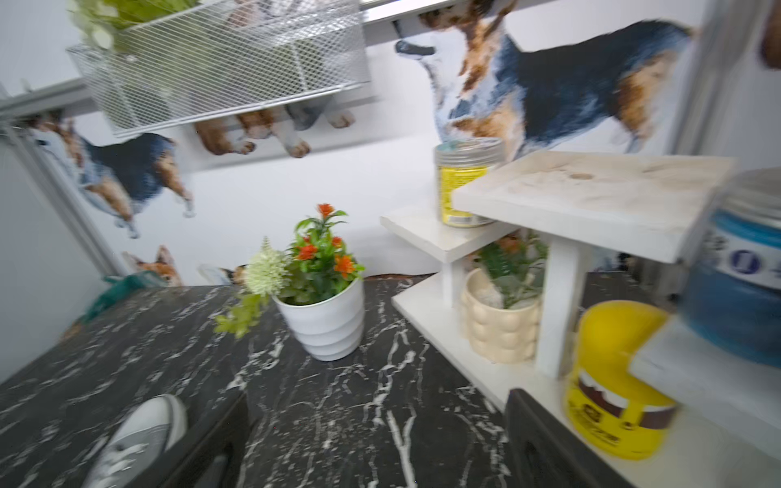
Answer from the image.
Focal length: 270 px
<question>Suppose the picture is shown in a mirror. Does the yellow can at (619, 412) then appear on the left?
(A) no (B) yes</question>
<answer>(B) yes</answer>
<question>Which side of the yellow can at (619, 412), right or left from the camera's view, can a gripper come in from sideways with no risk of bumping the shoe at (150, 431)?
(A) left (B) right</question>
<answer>(B) right</answer>
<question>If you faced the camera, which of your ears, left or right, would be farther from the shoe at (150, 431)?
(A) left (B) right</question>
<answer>(A) left</answer>
